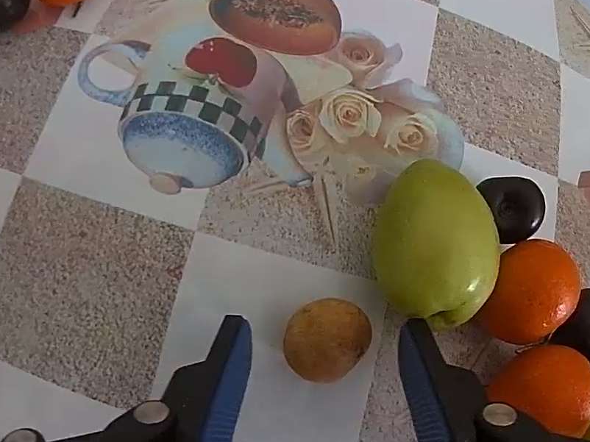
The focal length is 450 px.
Reading this photo left to right like a line of text, which comes first, the green apple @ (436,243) or the small brown fruit @ (326,339)? the small brown fruit
In a mirror-image copy of this picture, where would the small brown fruit @ (326,339) be relative to the green apple: left or right? right
